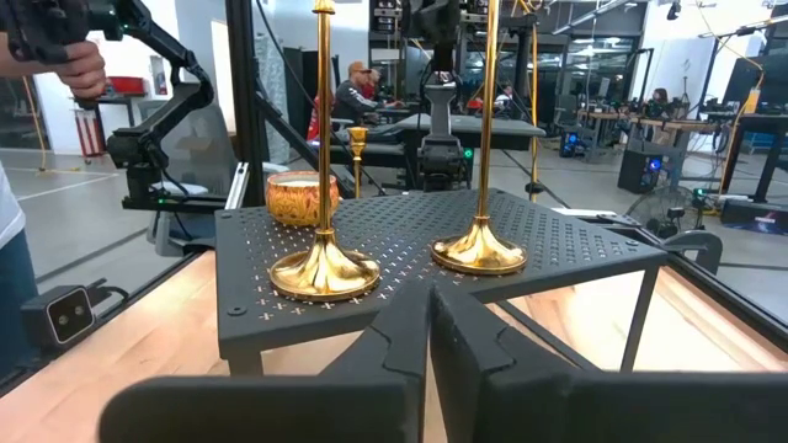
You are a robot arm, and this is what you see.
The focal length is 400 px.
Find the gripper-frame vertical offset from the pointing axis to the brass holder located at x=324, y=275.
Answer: 5.1 cm down
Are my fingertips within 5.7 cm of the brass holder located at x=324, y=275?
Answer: nope
